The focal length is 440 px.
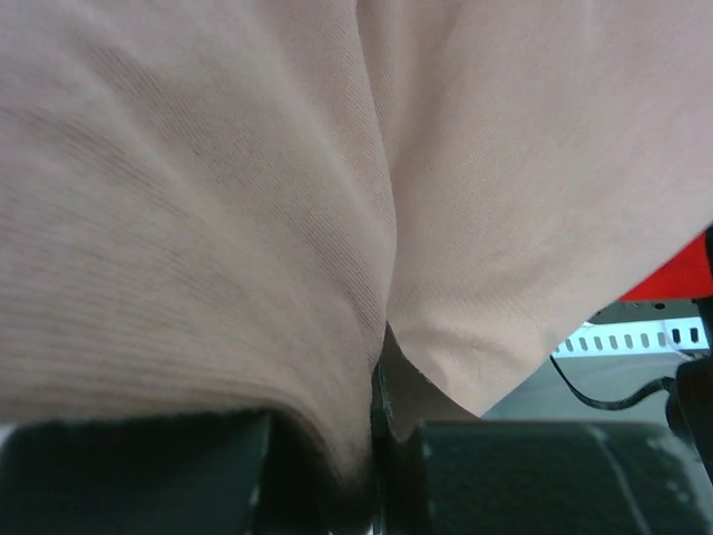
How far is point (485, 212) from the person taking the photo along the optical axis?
16.8 centimetres

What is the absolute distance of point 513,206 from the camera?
171 mm

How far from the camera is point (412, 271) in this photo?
0.553 feet

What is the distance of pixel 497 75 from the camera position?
0.535ft

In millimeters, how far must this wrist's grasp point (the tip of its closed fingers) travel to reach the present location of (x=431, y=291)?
35

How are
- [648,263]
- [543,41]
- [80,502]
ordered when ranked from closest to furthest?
[80,502], [543,41], [648,263]

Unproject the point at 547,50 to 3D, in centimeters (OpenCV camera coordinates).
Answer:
(6.9, -8.2, 16.3)

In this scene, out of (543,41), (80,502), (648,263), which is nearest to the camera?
(80,502)

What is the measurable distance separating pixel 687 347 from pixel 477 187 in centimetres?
27.7

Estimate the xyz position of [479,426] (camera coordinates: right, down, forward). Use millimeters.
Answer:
(9, 12, 33)

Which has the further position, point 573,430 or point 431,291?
point 431,291

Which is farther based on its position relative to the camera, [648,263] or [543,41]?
[648,263]

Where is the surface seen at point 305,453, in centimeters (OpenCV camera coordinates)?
(-0.6, 1.9, 4.5)

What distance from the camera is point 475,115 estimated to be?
0.532 feet

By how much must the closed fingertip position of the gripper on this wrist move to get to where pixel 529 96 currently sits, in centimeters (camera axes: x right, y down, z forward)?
(6.5, -8.4, 1.6)

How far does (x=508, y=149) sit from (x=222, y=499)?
0.536 feet

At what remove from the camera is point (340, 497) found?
6.1 centimetres

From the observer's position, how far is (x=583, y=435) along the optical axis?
3.2 centimetres

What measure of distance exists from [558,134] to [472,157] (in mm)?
37

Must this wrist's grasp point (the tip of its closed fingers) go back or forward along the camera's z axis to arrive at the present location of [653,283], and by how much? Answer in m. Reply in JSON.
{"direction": "forward", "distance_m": 0.143}

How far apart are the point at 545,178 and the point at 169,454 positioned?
171 mm

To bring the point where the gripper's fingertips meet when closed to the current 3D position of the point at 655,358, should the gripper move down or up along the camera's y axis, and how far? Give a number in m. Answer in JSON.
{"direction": "down", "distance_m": 0.053}

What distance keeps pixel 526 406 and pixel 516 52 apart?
38.0cm

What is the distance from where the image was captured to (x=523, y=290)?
17.4cm

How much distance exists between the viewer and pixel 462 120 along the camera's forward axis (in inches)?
6.37

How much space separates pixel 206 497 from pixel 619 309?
1.148ft

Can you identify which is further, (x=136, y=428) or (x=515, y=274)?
(x=515, y=274)
